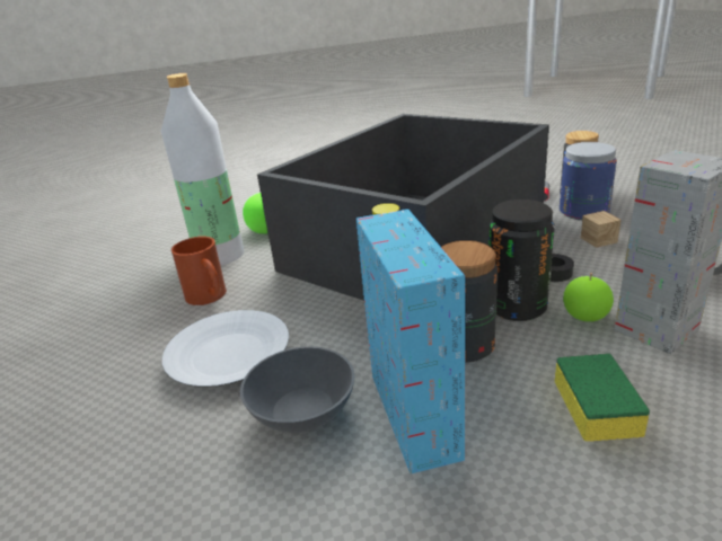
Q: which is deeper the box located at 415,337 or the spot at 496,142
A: The spot at 496,142.
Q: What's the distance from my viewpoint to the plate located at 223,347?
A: Roughly 720 millimetres.
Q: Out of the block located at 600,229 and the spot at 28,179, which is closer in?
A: The block located at 600,229.
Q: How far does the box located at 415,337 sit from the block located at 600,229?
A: Roughly 553 millimetres.
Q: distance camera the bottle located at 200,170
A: Roughly 865 millimetres.
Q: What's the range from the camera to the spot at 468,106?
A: Roughly 1846 millimetres.
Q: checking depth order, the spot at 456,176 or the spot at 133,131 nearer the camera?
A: The spot at 456,176.
